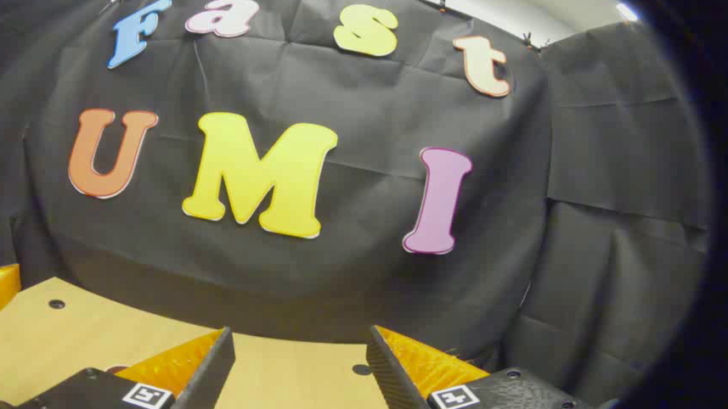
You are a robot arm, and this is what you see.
From the viewpoint of this photo, the point at <324, 260> is sixty-four centimetres away.
Checking the point at <173, 378> against the point at <133, 148>, the one with less depth is the point at <173, 378>.
The real-world distance between the point at <133, 148> and the point at <213, 132> is approximately twenty-five centimetres.
Measured point to point, the point at <324, 260> and the point at <140, 212> are fifty-one centimetres apart.
Measured from the camera, the point at <301, 148> is sixty-three centimetres away.
The distance between the lens and the point at <182, 101> is fifty-six centimetres.
Taking depth into account, the point at <182, 101> and the point at <301, 148> are thirty-seven centimetres apart.
The point at <140, 212> has a depth from the camera of fifty-three centimetres.
